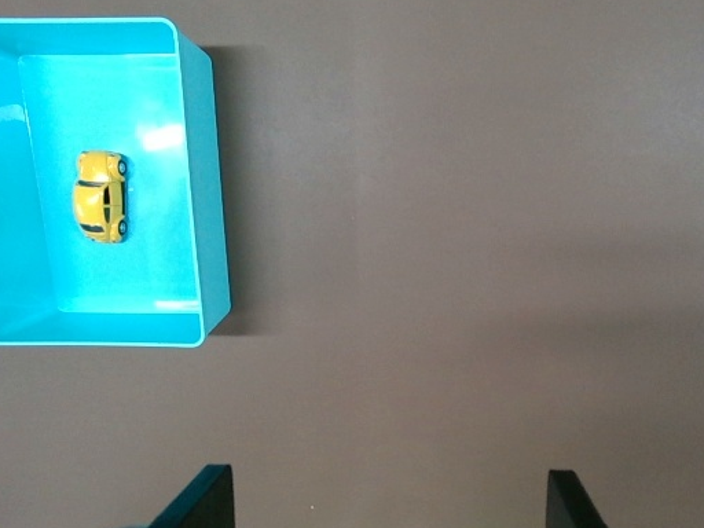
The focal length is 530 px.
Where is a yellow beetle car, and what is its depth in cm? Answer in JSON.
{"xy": [98, 193], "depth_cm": 59.7}
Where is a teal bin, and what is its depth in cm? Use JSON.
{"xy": [70, 85], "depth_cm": 60.9}
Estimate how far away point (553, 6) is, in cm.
57.6
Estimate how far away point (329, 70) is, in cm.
59.6
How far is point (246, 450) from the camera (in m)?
0.706
